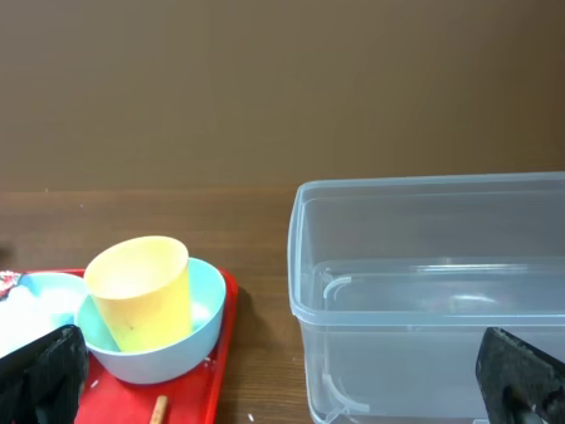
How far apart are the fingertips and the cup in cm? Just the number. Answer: 24.6
